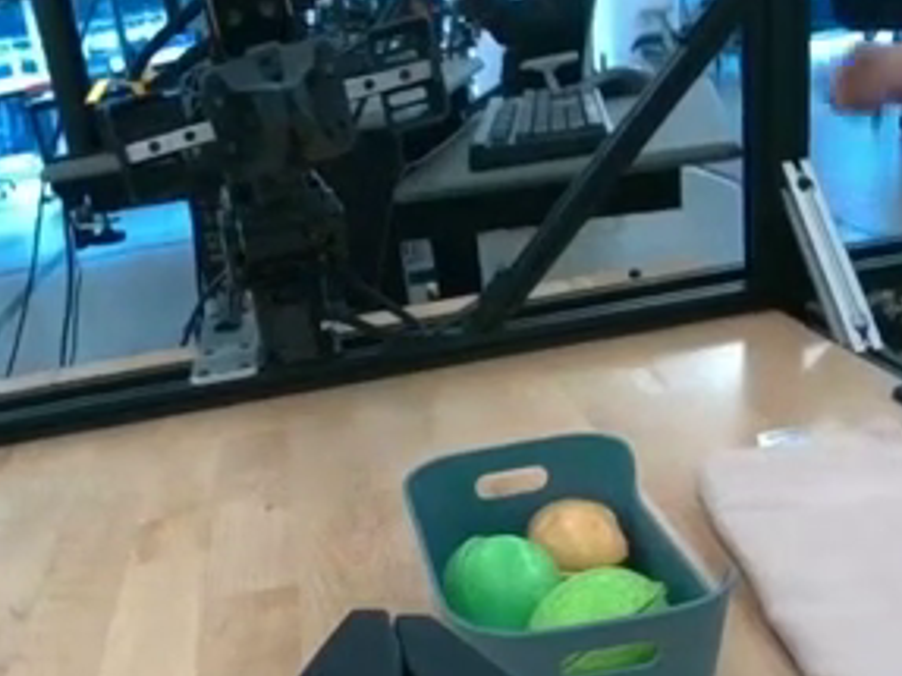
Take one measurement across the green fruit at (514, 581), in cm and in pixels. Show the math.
Real size ~ 4.4 cm
Edge pixels: (444, 581), (557, 581)
Size in pixels = 557 - 444 = 113 px
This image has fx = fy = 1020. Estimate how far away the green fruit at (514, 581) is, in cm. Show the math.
Depth = focal length * real size / size in pixels = 1020 * 4.4 / 113 = 39.7 cm
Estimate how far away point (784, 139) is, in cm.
71.3
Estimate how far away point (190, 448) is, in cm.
70.8
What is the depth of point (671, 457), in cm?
57.1
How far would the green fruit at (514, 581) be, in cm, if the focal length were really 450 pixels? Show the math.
Depth = focal length * real size / size in pixels = 450 * 4.4 / 113 = 17.5 cm
